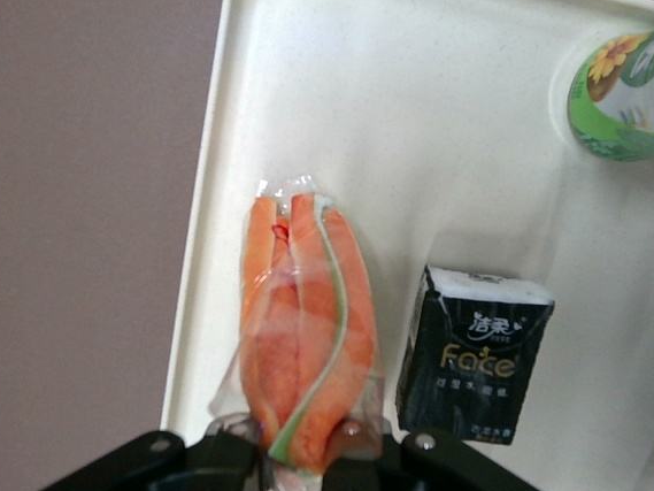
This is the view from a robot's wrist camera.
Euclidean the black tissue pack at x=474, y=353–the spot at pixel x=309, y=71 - 13.8 cm
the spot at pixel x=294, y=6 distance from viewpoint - 18.0 cm
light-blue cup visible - no
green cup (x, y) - x=637, y=90
